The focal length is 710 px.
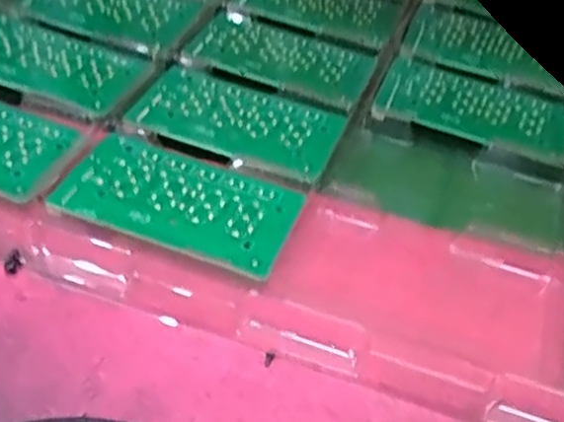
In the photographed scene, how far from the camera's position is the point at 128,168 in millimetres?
341

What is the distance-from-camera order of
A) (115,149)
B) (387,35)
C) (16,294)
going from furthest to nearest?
1. (387,35)
2. (115,149)
3. (16,294)

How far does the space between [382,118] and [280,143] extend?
6.3 cm

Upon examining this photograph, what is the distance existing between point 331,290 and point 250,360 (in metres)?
0.046

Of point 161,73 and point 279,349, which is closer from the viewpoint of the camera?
point 279,349

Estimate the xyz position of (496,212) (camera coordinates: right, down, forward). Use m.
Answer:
(0.105, 0.001, 0.350)

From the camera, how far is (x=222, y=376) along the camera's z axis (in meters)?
0.279

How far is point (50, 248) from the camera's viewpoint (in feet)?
1.009

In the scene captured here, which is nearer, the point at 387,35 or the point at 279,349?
the point at 279,349

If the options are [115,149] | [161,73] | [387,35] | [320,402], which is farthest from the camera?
[387,35]

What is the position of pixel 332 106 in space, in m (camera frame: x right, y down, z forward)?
(0.028, -0.057, 0.392)

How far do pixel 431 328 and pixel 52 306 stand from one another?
6.18 inches

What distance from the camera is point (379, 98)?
0.400 m

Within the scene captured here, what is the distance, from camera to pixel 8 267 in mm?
307

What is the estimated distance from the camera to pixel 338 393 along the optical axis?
0.272m

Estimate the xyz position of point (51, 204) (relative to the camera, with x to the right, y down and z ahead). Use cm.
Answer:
(-10.3, -0.3, 31.9)

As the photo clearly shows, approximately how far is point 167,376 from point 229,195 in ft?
0.313

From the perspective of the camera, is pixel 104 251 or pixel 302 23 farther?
pixel 302 23

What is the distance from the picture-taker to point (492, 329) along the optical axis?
0.986 feet

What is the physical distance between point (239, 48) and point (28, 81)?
12.1 centimetres

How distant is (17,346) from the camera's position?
0.928ft

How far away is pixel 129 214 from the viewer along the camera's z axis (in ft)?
1.041

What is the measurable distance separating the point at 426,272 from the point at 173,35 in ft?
0.713
